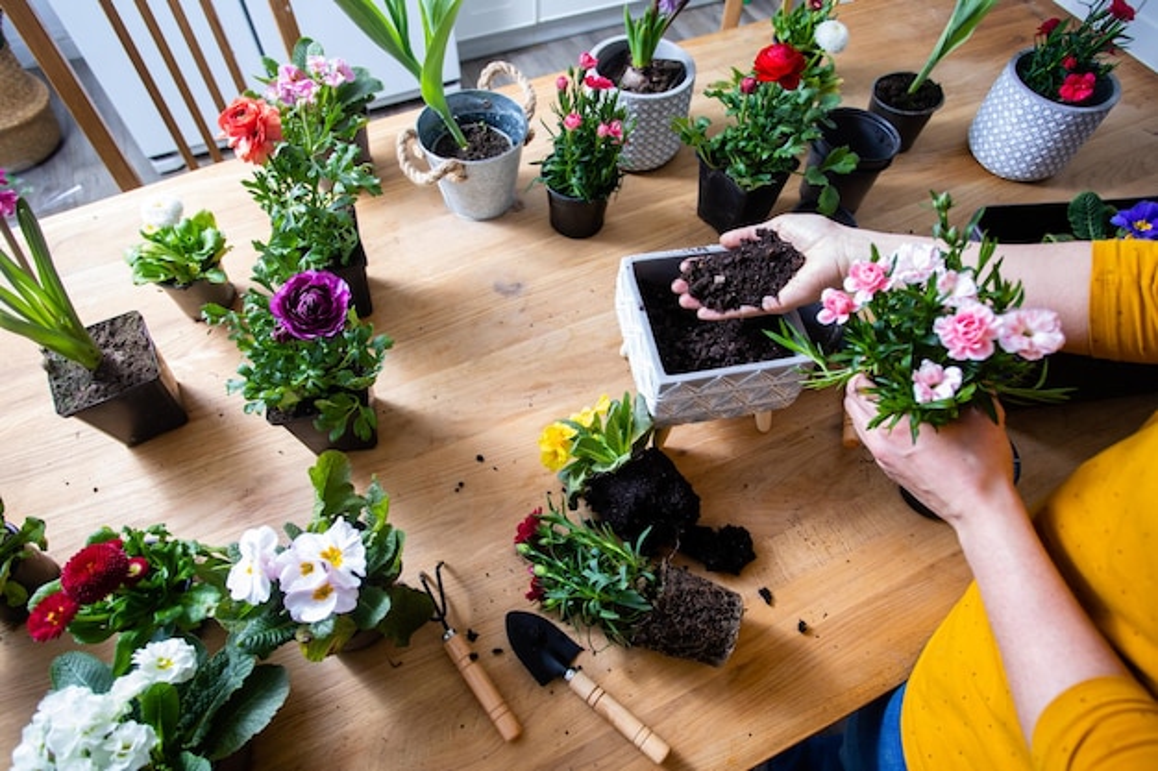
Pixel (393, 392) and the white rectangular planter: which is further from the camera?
Pixel (393, 392).
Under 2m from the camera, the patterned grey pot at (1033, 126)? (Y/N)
Y.
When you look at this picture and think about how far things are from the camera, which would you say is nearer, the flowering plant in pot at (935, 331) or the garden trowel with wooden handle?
The flowering plant in pot.
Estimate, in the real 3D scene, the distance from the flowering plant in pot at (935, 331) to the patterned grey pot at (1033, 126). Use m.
0.600m.
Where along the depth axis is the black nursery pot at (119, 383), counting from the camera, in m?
0.810m.
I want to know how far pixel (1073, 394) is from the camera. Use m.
0.895m.
